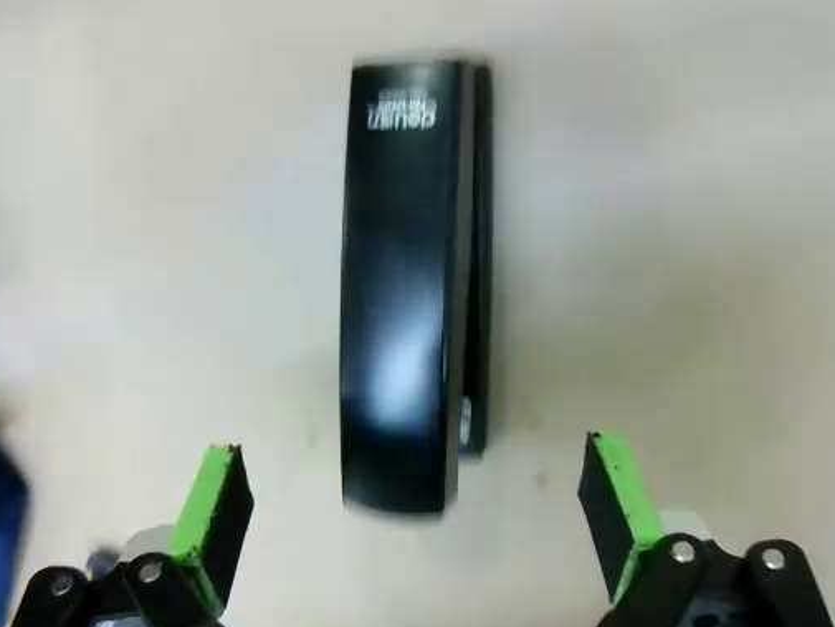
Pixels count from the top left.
Okay, and how long is the long black stapler?

Approximately 111 millimeters.

What depth would a depth sensor at the camera report for the long black stapler?

Maybe 137 millimeters.

